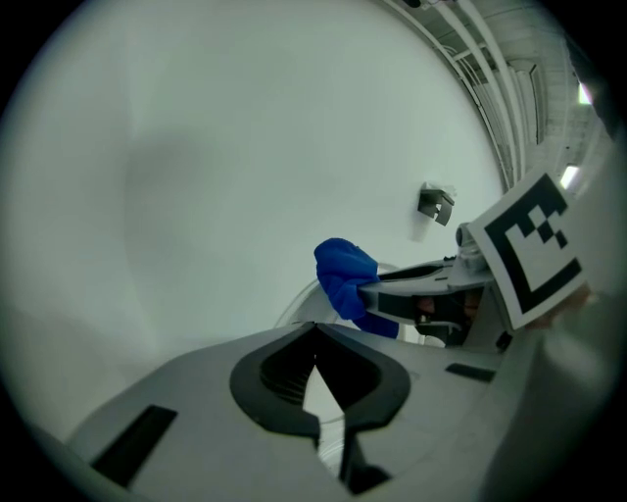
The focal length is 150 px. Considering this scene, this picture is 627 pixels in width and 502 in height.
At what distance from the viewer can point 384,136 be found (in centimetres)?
44.3

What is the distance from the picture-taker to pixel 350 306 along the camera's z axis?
142 mm

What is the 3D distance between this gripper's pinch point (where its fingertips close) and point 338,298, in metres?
0.043

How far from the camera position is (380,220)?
1.709 ft

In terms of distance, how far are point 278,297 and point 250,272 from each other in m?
0.124

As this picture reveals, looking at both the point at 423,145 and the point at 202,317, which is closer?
the point at 202,317

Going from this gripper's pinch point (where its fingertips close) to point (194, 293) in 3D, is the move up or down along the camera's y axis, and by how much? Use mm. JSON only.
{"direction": "down", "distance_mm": 75}

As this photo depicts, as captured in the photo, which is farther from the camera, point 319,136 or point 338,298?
point 319,136

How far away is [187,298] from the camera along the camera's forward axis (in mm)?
355

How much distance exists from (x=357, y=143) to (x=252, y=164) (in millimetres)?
337

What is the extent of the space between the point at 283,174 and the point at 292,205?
8.9cm

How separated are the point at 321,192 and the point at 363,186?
0.518 ft

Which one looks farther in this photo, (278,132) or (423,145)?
(423,145)

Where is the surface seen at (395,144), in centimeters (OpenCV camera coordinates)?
(31.9, -41.6, 46.6)

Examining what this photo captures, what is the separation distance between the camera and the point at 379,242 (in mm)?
545

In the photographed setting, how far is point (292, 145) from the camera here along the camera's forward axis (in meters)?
0.355

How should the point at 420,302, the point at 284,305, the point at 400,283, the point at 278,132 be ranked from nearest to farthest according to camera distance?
the point at 420,302
the point at 400,283
the point at 278,132
the point at 284,305

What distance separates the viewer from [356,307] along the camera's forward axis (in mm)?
141

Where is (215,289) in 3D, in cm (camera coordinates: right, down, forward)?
(-29.0, 11.6, 37.9)

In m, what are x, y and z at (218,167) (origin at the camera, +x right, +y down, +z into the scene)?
(-0.239, -0.209, 0.306)

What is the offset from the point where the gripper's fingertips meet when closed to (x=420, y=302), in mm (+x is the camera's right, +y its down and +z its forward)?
(72, -14, -17)

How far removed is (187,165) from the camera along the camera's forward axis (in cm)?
27.4

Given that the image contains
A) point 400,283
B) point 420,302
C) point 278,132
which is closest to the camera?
point 420,302

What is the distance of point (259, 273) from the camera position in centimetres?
41.2

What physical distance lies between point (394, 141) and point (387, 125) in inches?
2.64

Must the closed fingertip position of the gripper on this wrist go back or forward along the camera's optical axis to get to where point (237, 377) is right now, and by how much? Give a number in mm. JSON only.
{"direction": "back", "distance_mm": 66}

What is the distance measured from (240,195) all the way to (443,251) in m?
1.122
